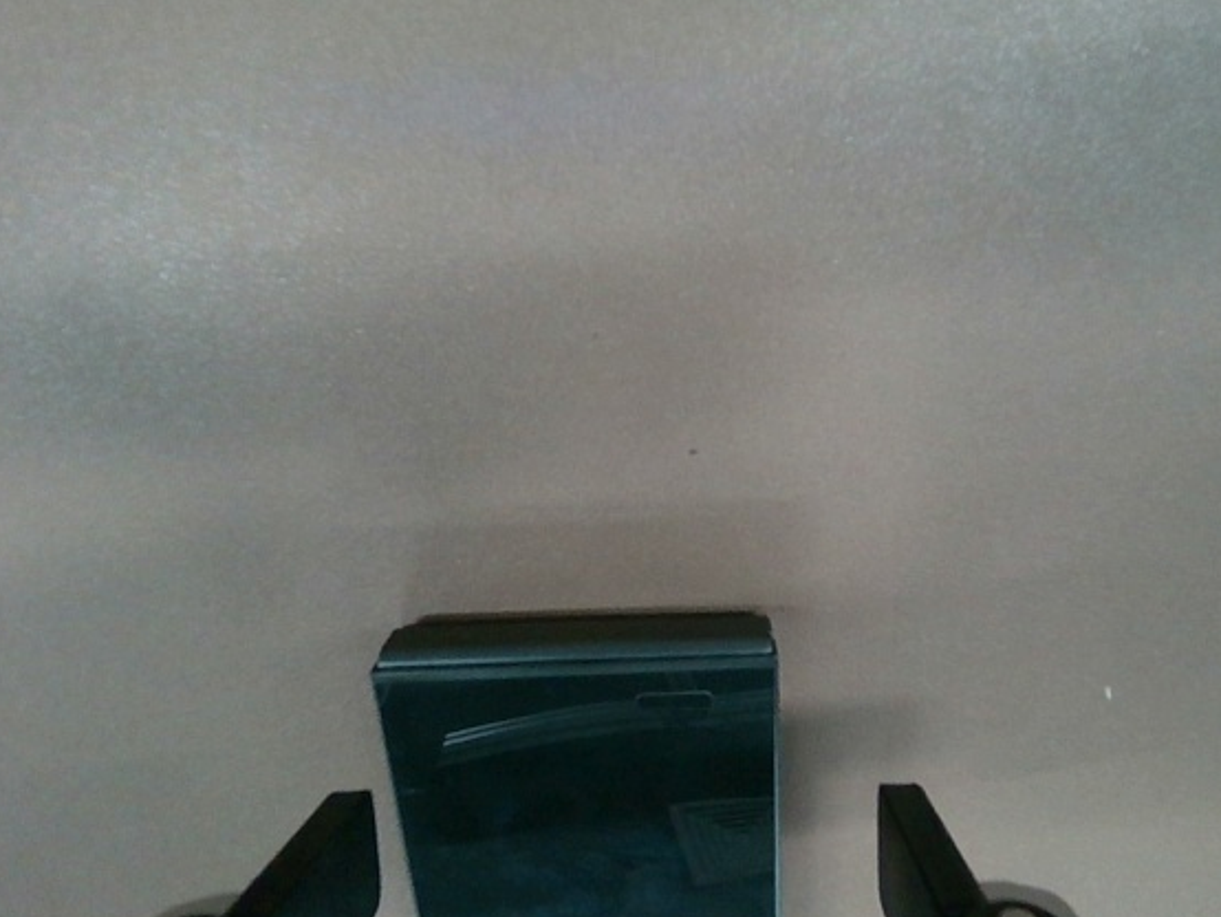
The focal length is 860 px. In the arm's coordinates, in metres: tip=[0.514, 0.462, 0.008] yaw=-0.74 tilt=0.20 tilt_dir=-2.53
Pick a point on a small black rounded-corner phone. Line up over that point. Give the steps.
Small black rounded-corner phone: at (585, 810)
Where the gripper would land: (628, 803)
Error right in the image ≈ -0.007 m
Error up in the image ≈ 0.006 m
Image right, in the arm's axes = (cos(yaw), sin(yaw)) = (cos(-0.74), sin(-0.74)) = (0.738, -0.674)
Image up, in the arm's axes = (-sin(yaw), cos(yaw)) = (0.674, 0.738)
Move = error right * image right + error up * image up = -0.007 * (0.738, -0.674) + 0.006 * (0.674, 0.738) = (-0.001, 0.009) m
Goal = tip + move = (0.514, 0.462) + (-0.001, 0.009) = (0.513, 0.471) m
Distance to move = sqrt((-0.001)^2 + 0.009^2) = 0.009 m
Lined up before the move (within 0.02 m)? 0.009 < 0.02, so yes
